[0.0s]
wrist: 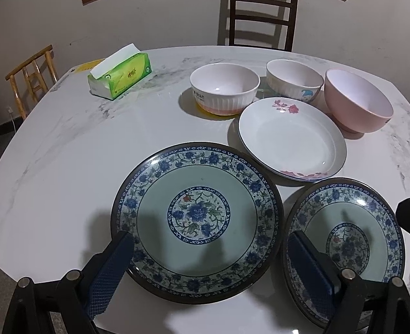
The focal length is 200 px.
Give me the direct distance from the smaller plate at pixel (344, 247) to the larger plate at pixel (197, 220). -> 183 mm
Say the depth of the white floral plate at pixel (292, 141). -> 292 mm
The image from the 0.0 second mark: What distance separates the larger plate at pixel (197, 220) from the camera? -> 221 mm
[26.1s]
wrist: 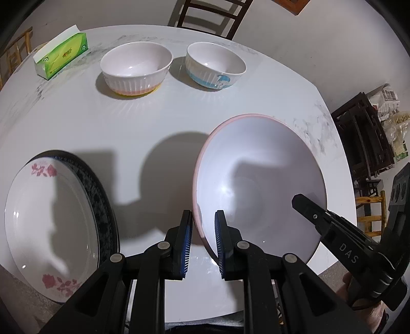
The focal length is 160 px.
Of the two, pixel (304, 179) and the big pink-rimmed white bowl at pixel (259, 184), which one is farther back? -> The big pink-rimmed white bowl at pixel (259, 184)
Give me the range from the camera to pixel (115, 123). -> 200 mm
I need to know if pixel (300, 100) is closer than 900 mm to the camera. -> Yes
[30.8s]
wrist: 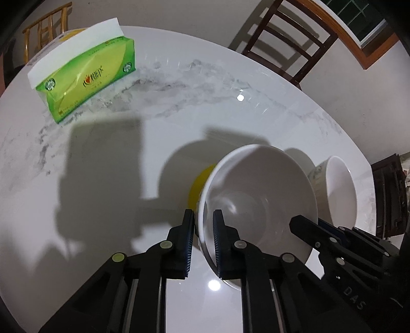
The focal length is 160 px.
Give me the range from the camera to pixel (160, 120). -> 171 mm
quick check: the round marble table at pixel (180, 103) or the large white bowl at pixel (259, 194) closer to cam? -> The large white bowl
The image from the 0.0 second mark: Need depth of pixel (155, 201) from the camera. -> 236 mm
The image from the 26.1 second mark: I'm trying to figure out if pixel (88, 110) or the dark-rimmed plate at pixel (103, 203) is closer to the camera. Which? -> The dark-rimmed plate at pixel (103, 203)
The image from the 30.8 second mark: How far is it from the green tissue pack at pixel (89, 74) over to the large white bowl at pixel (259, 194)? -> 238 mm
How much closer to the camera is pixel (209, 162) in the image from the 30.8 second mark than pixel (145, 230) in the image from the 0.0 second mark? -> 42 mm
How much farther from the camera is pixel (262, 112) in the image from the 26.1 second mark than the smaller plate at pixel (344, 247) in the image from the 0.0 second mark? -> 119 mm
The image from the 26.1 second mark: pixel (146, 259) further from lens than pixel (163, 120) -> No
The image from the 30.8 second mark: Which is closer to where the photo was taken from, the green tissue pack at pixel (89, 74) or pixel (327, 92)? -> The green tissue pack at pixel (89, 74)
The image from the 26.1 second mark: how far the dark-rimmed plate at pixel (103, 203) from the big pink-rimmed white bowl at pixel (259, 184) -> 184 mm
